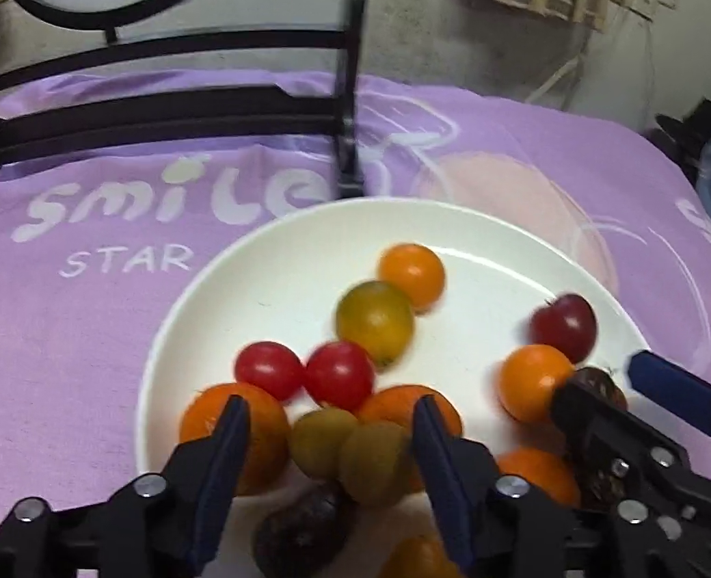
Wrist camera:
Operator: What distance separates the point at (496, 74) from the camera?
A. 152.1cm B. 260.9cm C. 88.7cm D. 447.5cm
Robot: C
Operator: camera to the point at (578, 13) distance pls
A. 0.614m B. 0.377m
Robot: A
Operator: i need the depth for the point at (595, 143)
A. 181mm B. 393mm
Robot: B
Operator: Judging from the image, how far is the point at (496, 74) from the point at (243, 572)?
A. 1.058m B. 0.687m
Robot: A
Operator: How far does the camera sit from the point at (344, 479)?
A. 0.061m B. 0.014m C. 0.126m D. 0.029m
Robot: C
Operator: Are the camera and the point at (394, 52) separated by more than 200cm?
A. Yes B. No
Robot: B
